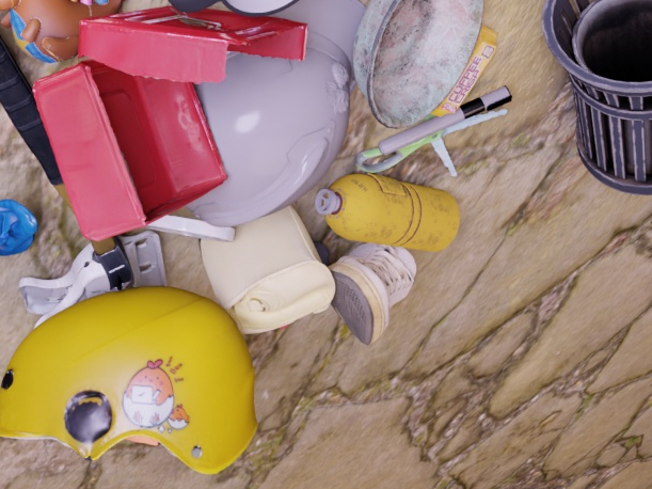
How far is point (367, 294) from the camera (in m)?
1.000
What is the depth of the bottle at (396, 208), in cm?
102.5
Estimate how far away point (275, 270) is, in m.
0.929
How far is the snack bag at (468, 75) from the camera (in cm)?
94.0
